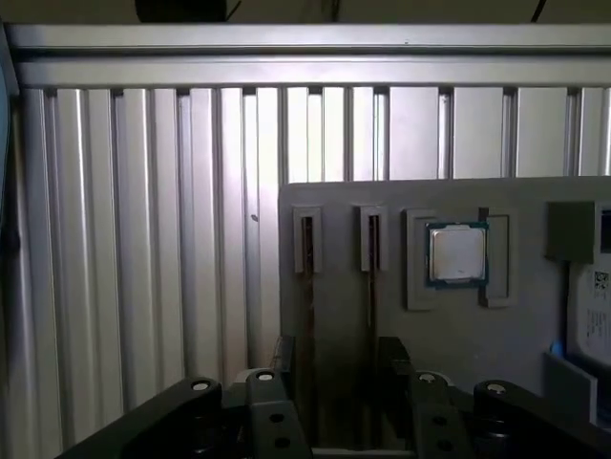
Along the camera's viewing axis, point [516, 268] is 8.5 inches out.
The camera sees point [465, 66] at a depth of 8.9 inches.
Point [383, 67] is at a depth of 8.9 inches.
